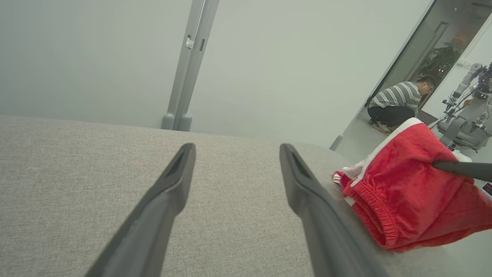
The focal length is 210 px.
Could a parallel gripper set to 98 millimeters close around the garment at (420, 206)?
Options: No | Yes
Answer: No
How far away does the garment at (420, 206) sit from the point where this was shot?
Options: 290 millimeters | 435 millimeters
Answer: 290 millimeters
